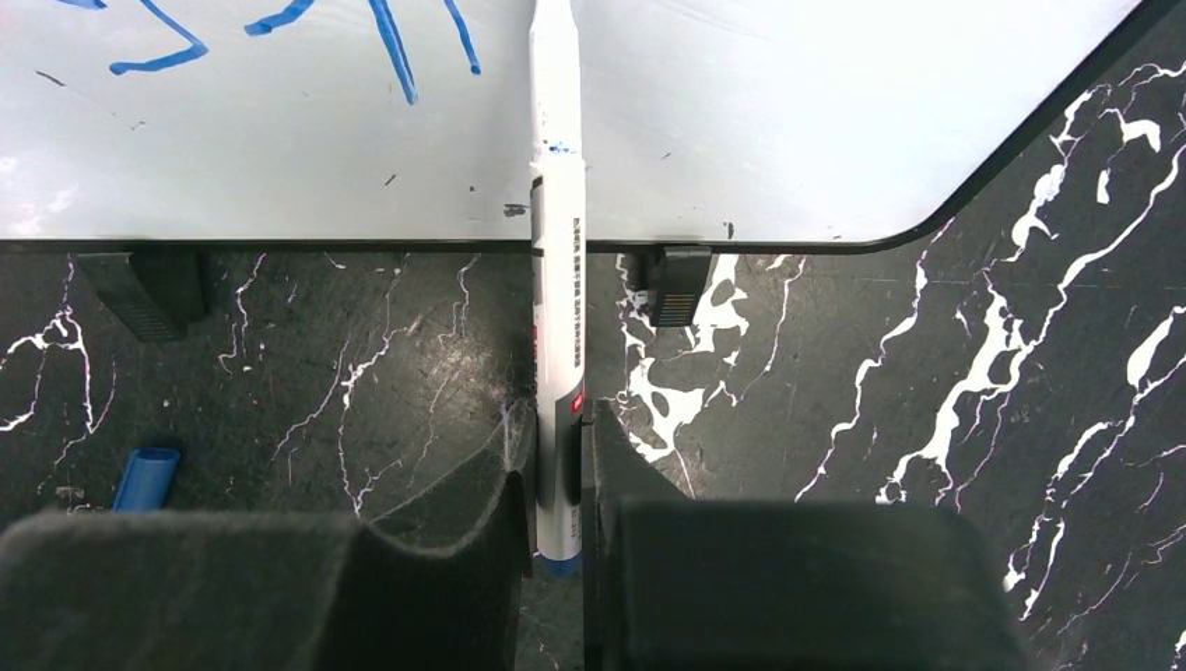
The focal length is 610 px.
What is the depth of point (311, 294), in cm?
19.3
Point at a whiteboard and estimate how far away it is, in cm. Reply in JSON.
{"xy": [216, 119], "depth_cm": 12.2}
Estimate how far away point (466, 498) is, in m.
0.085
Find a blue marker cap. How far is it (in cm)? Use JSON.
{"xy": [150, 467], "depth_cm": 19.1}
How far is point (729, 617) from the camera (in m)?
0.030
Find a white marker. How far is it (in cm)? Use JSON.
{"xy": [557, 161], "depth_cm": 10.3}
